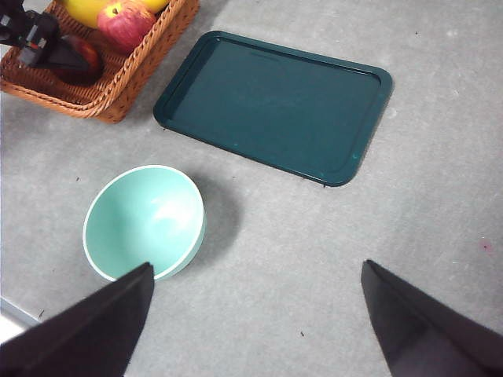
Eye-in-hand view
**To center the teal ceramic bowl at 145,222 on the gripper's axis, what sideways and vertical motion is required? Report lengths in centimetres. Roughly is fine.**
Left: 13 centimetres, down: 11 centimetres.

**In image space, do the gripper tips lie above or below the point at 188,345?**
Above.

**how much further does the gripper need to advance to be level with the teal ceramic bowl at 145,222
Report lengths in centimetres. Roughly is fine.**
25 centimetres.

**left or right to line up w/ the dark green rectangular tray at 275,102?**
Right.

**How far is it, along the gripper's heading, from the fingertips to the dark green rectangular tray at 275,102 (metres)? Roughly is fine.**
0.34 metres.

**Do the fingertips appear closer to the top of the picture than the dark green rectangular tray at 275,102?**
No.

